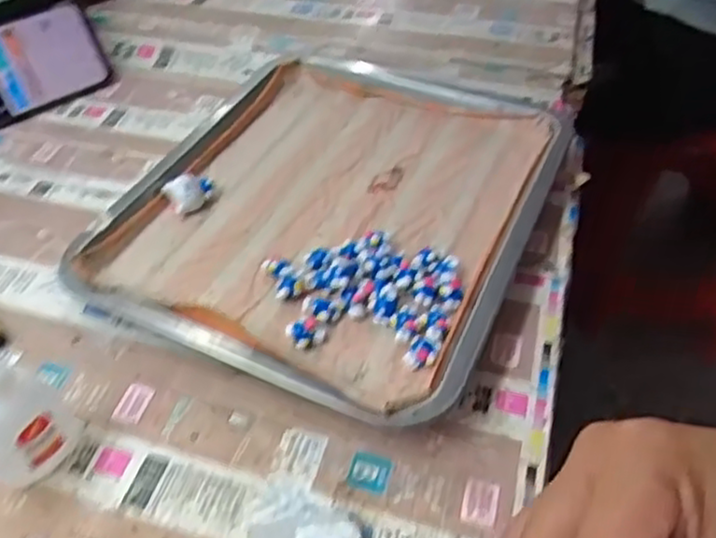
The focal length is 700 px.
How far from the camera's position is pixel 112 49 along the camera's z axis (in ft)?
2.04

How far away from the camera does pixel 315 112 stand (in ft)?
1.86

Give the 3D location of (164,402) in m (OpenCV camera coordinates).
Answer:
(-0.108, 0.074, 0.391)

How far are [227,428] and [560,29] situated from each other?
42.9 cm

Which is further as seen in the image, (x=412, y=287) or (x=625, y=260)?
(x=625, y=260)

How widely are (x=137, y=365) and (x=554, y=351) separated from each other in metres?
0.24

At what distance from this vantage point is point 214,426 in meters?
0.38

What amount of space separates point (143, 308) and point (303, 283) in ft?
0.32

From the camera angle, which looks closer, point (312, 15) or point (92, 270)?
point (92, 270)

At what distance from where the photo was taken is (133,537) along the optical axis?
338 mm

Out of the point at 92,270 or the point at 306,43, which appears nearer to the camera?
the point at 92,270

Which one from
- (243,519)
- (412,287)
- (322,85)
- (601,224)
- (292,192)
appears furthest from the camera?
(601,224)

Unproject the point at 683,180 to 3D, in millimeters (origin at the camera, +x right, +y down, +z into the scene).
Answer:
(483, -133, 1064)

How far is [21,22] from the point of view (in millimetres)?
552

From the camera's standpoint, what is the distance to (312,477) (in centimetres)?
36.3

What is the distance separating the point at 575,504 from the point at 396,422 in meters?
0.13

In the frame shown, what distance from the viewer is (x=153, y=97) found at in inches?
23.00

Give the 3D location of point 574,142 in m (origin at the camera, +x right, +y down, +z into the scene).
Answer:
(0.160, -0.094, 0.523)

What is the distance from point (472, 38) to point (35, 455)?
1.475 ft

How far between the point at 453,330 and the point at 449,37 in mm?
290

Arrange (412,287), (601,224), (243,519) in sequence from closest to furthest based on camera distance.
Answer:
(243,519)
(412,287)
(601,224)

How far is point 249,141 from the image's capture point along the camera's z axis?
541mm

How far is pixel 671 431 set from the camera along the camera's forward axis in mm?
240
